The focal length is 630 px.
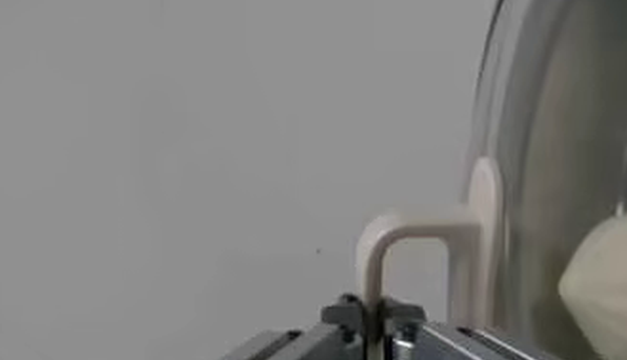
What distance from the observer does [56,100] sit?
508 millimetres

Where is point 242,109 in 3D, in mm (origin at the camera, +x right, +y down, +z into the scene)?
(-56, -57, 507)

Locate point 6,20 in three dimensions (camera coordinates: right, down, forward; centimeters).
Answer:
(-24.5, -12.8, 50.6)

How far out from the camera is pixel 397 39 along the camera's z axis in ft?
1.65

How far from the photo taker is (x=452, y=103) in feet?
1.64

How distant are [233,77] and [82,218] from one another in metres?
0.17

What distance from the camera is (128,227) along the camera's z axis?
20.20 inches

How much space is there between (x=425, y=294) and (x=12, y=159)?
0.36m

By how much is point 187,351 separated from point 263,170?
6.41 inches

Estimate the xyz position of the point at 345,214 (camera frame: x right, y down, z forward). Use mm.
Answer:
(27, 28, 517)

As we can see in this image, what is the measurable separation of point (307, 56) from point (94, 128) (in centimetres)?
18.1

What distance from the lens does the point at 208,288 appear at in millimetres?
519

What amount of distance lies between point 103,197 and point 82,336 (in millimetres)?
114

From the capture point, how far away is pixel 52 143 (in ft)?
1.67

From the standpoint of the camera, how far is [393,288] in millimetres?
534

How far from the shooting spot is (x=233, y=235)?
0.52m

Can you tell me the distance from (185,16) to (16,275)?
248mm

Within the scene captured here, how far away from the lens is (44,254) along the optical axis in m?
0.51
